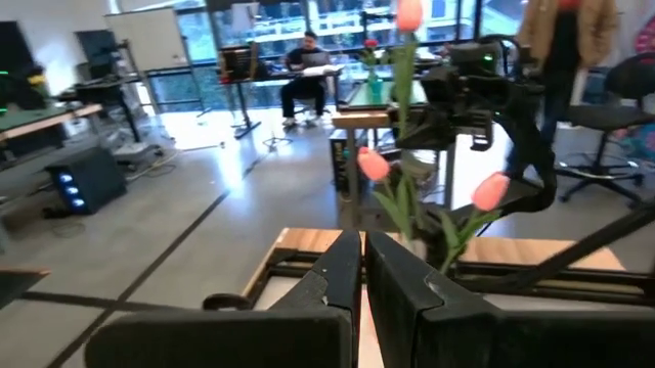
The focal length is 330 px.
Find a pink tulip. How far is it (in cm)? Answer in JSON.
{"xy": [489, 192], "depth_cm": 36.8}
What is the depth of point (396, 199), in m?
0.495
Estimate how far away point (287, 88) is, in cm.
444.2
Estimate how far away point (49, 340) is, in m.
1.697
